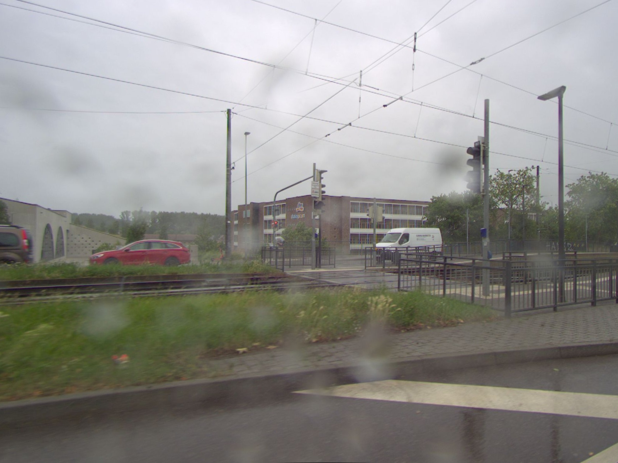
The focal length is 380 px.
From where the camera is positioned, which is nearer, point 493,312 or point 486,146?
point 493,312

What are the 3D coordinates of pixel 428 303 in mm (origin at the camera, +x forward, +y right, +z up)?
(6157, 1976, -1131)

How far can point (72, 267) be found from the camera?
463 inches

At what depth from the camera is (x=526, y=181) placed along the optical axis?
47.9 meters

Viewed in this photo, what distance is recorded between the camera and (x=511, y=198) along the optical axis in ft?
162

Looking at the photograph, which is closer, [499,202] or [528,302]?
[528,302]

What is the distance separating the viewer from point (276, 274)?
13232 mm

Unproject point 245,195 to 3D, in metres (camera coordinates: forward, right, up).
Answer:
(32.03, -5.31, 2.88)

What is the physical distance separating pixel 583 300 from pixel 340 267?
9235 millimetres

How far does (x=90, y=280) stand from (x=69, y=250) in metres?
5.14

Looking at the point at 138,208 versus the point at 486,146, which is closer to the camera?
the point at 486,146

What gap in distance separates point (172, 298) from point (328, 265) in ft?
36.6

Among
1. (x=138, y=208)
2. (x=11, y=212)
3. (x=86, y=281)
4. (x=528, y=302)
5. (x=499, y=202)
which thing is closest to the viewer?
(x=528, y=302)

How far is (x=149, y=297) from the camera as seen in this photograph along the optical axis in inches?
237

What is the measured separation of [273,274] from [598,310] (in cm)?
930

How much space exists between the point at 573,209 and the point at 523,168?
59.5 feet

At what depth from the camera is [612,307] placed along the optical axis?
704cm

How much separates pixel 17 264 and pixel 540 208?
174ft

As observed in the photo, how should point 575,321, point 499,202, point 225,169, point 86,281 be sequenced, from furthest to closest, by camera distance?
point 499,202, point 225,169, point 86,281, point 575,321

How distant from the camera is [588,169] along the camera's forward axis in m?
60.1

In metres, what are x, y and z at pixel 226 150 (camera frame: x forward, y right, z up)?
(31.62, -6.77, 6.40)

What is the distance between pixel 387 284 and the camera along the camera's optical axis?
27.9ft

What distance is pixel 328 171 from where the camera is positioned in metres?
16.5
